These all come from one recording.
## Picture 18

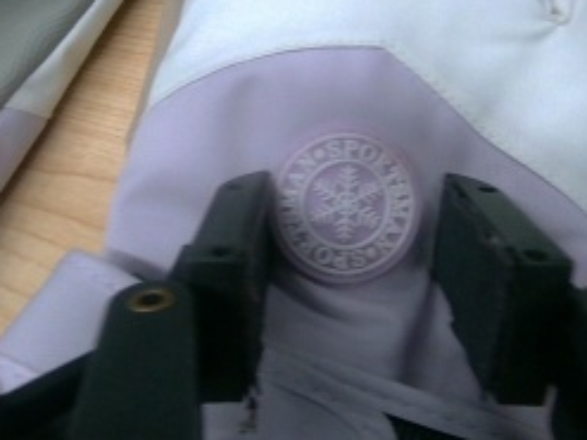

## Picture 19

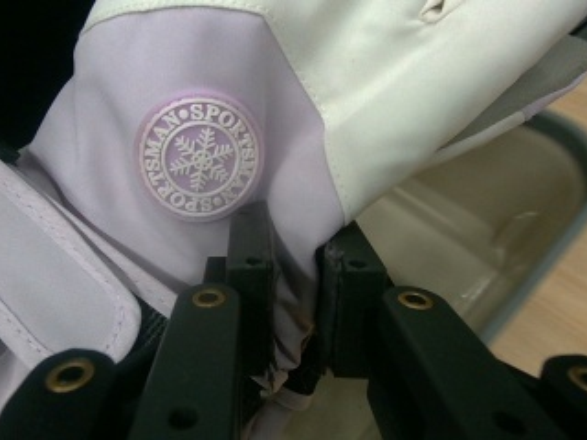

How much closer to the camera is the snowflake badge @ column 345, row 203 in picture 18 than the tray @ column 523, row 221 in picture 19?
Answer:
5.0 inches.
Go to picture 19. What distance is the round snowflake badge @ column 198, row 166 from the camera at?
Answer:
3.4 inches.
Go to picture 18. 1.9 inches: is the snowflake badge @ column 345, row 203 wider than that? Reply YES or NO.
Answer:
NO.
